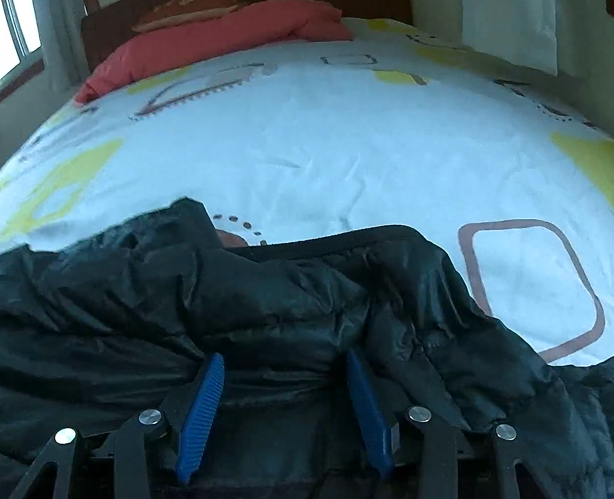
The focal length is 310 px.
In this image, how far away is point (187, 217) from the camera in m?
0.161

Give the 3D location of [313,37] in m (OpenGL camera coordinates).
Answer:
(0.030, 0.591, -0.694)

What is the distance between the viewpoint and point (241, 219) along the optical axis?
0.202 metres

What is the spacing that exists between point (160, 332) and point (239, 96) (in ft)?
1.226

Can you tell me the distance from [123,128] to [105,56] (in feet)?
3.467

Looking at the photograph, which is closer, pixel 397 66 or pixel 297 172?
pixel 297 172

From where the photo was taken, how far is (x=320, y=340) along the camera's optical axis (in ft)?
0.363

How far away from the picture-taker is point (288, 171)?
237 millimetres

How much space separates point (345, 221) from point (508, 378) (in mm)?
132

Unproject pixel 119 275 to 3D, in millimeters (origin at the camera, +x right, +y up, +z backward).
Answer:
(-83, -10, -117)

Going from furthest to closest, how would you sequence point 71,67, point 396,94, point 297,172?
point 71,67, point 396,94, point 297,172

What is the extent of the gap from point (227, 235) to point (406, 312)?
10.6 centimetres

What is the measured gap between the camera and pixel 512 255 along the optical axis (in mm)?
165

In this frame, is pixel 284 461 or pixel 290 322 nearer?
pixel 284 461

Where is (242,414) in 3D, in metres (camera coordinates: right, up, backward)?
(-0.024, -0.062, -0.102)

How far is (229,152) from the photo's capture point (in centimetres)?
26.9

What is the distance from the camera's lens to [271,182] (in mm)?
228

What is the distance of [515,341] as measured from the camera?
10.5 cm

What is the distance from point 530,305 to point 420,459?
13.8 cm

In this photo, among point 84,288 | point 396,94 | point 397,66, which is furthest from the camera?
point 397,66

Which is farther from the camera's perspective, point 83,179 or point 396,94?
point 396,94

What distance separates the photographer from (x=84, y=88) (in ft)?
2.265

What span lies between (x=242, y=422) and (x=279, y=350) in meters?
0.032
